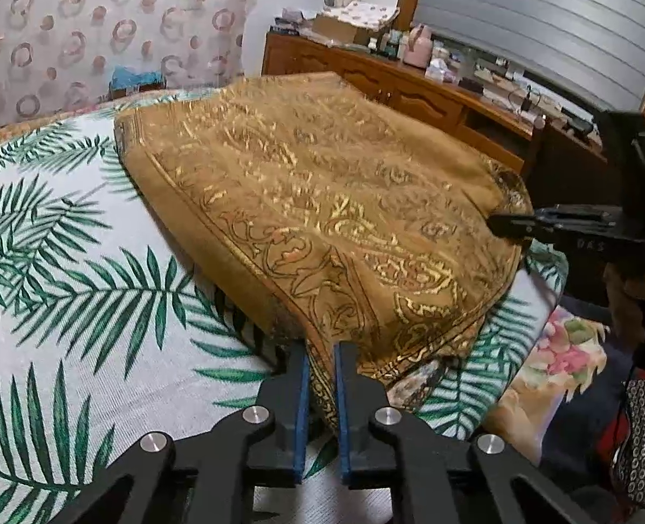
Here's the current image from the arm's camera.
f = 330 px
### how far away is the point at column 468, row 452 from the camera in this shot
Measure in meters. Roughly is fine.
Somewhere near 0.06 meters.

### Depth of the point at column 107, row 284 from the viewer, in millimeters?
153 millimeters.

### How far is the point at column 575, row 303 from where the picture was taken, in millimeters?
Approximately 601 millimeters.

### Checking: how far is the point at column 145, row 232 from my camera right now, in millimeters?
Around 188 millimeters.

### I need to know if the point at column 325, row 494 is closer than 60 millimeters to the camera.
no

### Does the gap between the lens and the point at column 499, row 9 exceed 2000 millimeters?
no

